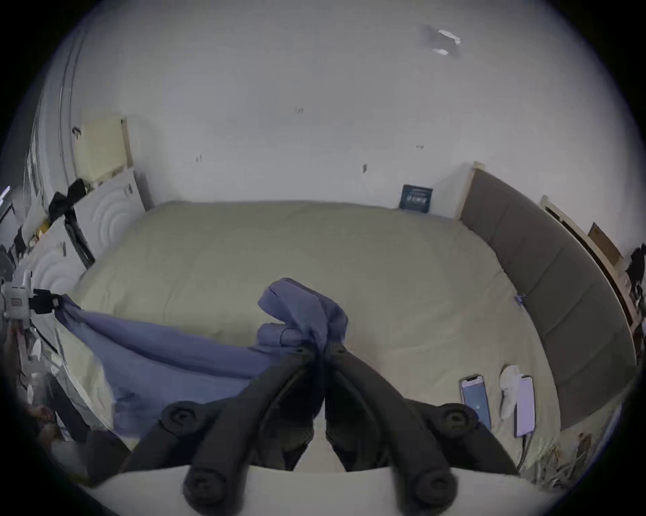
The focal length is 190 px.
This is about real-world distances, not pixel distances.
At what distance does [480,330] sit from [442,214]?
0.814 m

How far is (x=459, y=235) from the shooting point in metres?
0.770

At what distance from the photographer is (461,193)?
2.867 ft

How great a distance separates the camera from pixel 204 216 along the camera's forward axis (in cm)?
85.5

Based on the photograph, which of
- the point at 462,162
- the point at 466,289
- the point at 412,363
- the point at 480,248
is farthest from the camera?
the point at 462,162

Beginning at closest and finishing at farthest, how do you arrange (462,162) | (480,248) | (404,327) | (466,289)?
(404,327), (466,289), (480,248), (462,162)

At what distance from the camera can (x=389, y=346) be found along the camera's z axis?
0.384 metres

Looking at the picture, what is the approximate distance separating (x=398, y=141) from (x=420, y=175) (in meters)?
0.220

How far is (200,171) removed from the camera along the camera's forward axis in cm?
95.5

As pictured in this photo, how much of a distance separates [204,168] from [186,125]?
318 millimetres

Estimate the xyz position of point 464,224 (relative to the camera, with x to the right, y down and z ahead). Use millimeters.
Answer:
(752, -180, 826)

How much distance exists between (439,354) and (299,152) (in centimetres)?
100.7

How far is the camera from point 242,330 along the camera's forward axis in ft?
1.315

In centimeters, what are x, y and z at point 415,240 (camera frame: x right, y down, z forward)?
(38.2, -7.5, 73.2)

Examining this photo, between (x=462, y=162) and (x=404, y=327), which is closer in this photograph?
(x=404, y=327)

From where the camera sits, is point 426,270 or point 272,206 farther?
point 272,206

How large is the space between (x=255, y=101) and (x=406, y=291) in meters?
1.074

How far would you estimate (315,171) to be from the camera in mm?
936

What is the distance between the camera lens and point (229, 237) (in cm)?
70.2

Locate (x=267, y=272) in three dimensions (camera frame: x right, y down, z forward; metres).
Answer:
(-0.165, 0.042, 0.556)

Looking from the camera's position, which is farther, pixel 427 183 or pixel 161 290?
pixel 427 183

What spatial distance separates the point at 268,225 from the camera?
30.93 inches

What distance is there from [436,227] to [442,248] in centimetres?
20.4
